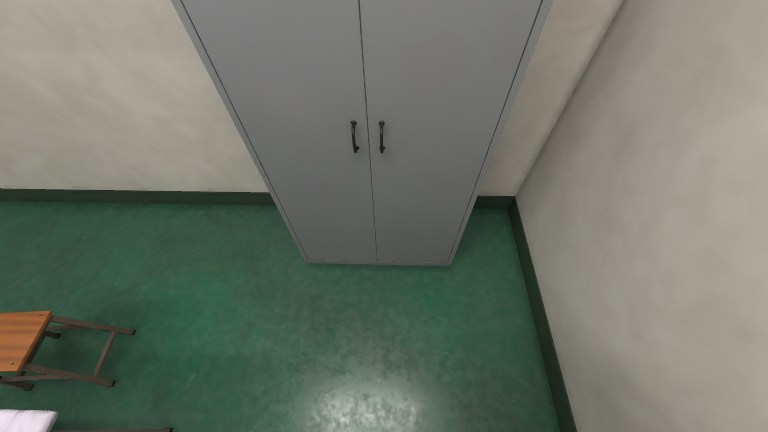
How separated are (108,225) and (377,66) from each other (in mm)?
2323

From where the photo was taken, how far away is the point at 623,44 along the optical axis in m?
1.100

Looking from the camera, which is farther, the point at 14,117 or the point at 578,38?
the point at 14,117

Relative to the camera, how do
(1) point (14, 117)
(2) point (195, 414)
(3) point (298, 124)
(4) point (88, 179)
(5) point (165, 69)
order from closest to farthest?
(3) point (298, 124)
(5) point (165, 69)
(2) point (195, 414)
(1) point (14, 117)
(4) point (88, 179)

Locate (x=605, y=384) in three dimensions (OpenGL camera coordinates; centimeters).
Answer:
(83.5, -63.5, -116.3)

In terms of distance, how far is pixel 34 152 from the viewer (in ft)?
6.039

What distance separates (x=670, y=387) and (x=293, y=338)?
1560 mm

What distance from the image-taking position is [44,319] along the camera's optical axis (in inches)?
52.52

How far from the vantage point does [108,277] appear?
6.275 ft

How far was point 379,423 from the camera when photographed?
147.3 cm

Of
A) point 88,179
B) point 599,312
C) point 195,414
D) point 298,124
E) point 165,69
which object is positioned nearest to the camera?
point 298,124

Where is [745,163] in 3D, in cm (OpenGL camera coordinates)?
(83.5, 12.1, -71.3)

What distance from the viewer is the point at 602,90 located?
120.8 cm

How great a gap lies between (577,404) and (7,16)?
2.815m

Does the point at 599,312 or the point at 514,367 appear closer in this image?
the point at 599,312

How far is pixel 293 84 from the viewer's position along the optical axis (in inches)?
35.78

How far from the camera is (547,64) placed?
130.8 centimetres

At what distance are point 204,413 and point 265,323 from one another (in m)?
0.475

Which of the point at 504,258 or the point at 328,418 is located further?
the point at 504,258

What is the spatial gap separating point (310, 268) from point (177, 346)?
0.806 metres

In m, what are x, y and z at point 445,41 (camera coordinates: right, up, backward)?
(0.158, 0.449, -0.795)

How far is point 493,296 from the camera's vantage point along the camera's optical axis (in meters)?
1.813

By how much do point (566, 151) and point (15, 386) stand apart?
2869mm
